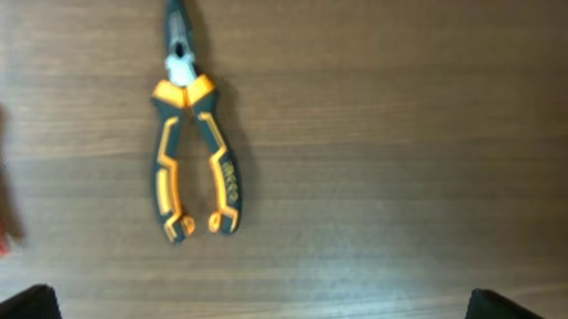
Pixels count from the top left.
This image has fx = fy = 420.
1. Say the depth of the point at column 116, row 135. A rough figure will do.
10 inches
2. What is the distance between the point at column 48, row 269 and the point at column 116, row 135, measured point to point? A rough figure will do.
4 inches
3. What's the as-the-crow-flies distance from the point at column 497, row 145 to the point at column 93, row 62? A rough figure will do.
11 inches
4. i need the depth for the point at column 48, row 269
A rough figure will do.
11 inches
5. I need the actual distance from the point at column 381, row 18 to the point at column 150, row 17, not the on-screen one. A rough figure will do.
6 inches
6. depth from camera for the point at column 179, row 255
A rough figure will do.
11 inches
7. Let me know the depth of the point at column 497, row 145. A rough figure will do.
12 inches
